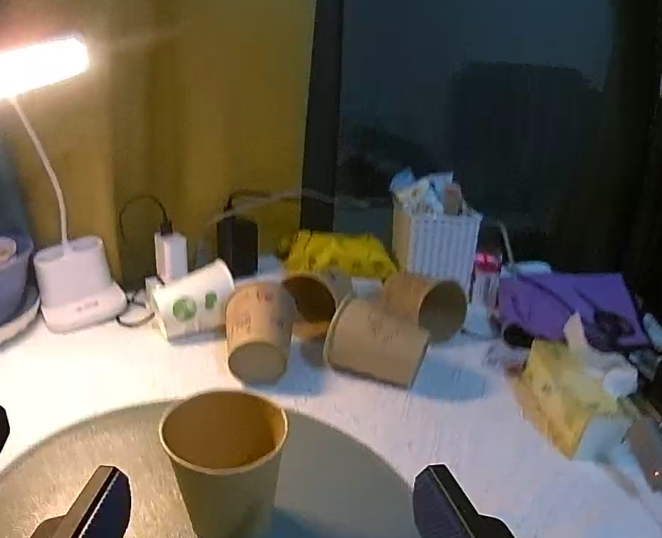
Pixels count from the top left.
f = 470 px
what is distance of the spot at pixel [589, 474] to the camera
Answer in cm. 31
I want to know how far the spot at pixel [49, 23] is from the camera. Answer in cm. 40
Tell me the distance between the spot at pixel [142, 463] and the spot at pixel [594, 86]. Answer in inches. 43
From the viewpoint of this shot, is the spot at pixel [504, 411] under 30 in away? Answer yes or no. yes
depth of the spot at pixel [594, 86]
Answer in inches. 34
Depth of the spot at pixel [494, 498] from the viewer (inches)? 12
